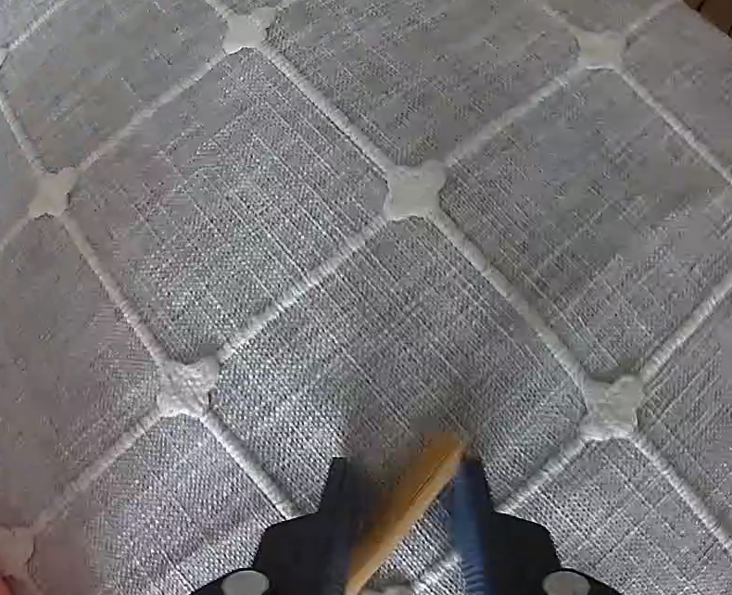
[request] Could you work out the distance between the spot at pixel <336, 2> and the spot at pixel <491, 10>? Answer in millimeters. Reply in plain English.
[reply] Roughly 47 mm.
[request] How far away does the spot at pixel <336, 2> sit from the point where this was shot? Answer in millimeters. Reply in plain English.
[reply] I'd say 158 mm.
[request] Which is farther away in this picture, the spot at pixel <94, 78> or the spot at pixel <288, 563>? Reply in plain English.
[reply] It would be the spot at pixel <94, 78>.
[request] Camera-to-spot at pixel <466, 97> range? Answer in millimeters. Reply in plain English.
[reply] 148 mm.
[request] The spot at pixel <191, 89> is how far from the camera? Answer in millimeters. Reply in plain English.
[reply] Approximately 155 mm.
